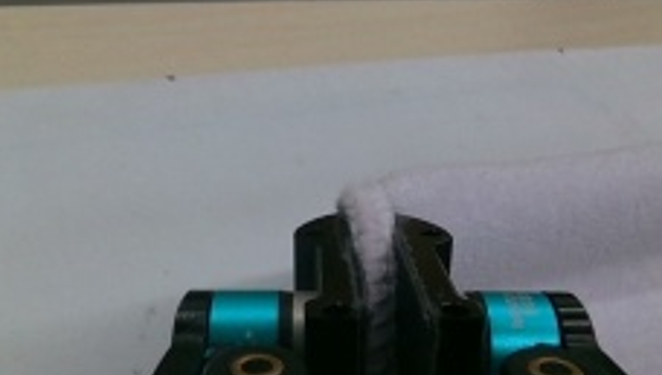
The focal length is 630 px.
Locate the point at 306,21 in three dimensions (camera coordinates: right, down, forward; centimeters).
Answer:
(-1.2, -7.8, 30.6)

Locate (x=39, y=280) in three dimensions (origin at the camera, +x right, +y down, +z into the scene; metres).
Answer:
(-0.075, 0.024, 0.157)

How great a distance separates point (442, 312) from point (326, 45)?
0.231m

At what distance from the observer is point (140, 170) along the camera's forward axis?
7.60 inches

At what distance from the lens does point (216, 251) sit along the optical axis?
0.180 m

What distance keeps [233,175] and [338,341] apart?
0.129 m

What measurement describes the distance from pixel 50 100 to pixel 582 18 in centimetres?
33.0

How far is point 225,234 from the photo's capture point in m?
0.185

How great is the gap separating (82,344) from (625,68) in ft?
0.978

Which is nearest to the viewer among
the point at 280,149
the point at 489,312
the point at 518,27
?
the point at 489,312

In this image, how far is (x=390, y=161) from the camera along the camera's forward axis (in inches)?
9.08

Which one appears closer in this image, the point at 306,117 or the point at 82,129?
the point at 82,129

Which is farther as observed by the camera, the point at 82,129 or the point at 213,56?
the point at 213,56

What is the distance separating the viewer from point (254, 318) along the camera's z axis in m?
0.083

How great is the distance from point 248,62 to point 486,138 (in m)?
0.102

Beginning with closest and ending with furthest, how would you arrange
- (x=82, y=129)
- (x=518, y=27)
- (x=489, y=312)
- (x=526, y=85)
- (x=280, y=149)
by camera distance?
(x=489, y=312)
(x=82, y=129)
(x=280, y=149)
(x=526, y=85)
(x=518, y=27)

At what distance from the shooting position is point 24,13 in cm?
25.5

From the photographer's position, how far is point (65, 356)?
5.73 inches

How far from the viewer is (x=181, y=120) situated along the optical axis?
8.39 inches

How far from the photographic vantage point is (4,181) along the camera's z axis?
175 millimetres

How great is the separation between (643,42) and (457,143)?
0.233 meters

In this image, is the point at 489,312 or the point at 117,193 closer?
the point at 489,312

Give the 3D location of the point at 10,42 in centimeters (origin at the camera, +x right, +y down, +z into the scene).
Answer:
(-12.0, -5.4, 23.6)
